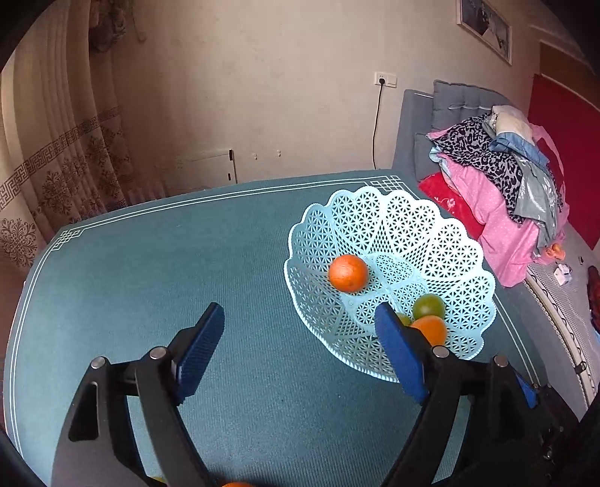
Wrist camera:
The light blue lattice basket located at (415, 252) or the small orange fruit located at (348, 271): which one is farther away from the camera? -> The light blue lattice basket, by depth.
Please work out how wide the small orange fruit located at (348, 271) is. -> That'd be about 0.039 meters.
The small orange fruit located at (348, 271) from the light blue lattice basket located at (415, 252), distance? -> Somewhere around 0.110 meters.
